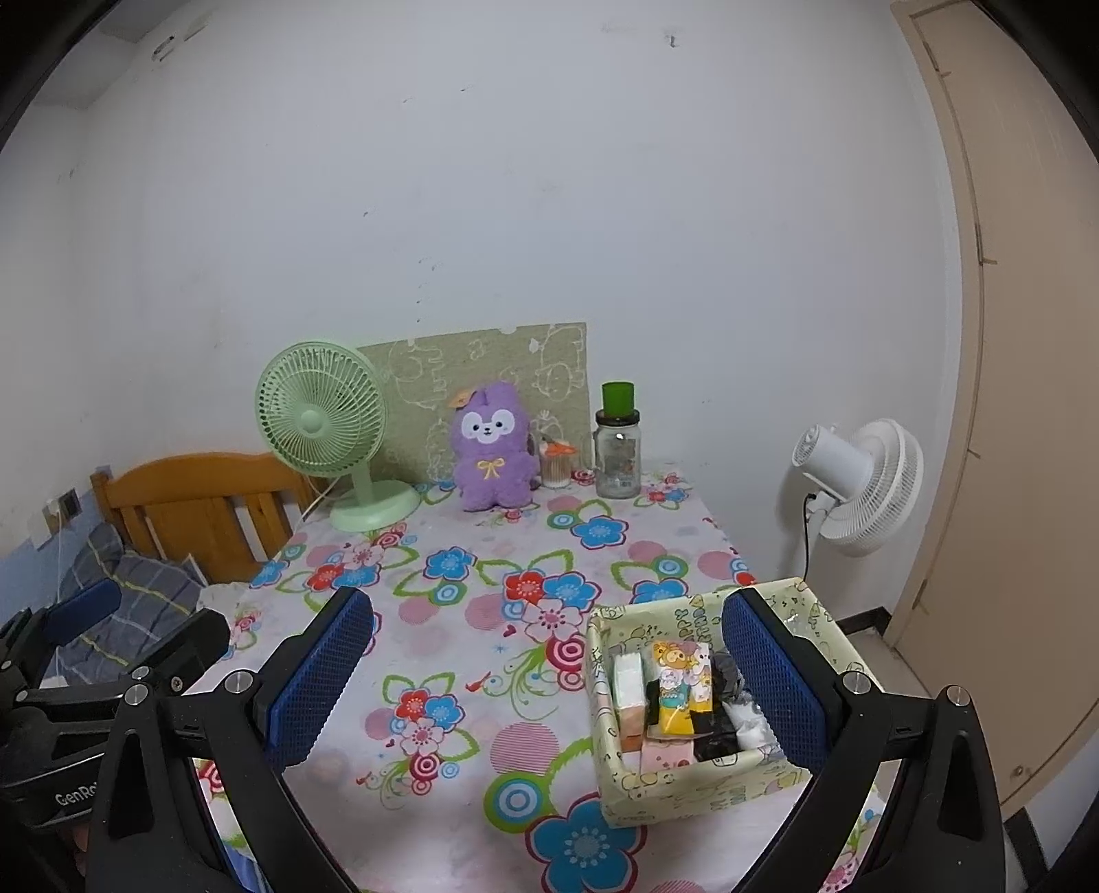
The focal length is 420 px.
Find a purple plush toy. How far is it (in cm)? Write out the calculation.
Location: (494, 466)
Opposite edges: (453, 449), (527, 442)
Size in the image = √((527 − 453)² + (449 − 442)²) = 74 px
True size ≈ 12.5 cm
Distance = focal length × true size / size in the image = 420 × 12.5 / 74 = 70.9 cm
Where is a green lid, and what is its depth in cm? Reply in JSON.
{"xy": [616, 392], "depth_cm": 64.4}
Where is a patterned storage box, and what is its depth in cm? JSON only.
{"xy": [631, 798], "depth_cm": 17.5}
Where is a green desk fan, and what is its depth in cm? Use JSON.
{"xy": [318, 395], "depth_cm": 52.7}
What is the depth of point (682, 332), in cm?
73.3
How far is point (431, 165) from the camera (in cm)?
59.4
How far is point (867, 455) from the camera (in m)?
0.648
